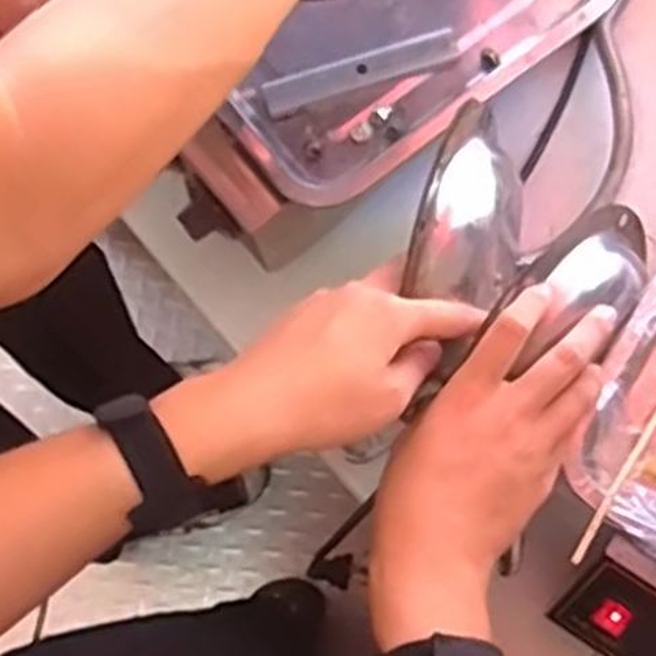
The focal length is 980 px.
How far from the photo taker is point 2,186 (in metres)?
0.35

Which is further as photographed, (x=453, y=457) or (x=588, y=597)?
(x=588, y=597)

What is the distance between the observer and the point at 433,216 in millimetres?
508

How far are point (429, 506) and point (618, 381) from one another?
0.16 m

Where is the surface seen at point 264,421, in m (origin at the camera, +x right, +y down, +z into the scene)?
(-0.028, 0.042, 0.440)

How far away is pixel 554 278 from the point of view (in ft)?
1.72

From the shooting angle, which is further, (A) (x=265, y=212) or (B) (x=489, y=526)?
(A) (x=265, y=212)

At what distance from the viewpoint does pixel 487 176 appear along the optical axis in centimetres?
55.1

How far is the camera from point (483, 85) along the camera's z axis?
60.7 cm

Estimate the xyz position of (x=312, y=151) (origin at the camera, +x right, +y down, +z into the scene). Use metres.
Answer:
(-0.009, -0.109, 0.620)

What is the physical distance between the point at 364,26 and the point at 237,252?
18.0cm

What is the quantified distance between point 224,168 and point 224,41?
20.8cm

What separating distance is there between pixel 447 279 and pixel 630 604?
224mm

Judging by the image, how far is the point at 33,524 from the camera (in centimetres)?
40.2

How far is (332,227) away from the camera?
2.339 feet

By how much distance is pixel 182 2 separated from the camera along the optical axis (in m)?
0.40

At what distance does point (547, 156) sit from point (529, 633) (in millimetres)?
339

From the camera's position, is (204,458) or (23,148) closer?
(23,148)

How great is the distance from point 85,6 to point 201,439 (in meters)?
0.18

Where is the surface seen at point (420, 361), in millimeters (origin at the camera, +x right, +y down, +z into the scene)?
(48, 17, 500)

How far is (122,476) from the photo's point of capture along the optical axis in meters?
0.42

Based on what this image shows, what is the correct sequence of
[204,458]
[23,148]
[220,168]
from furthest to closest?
[220,168] → [204,458] → [23,148]

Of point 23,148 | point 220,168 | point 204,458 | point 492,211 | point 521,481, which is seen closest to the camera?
point 23,148
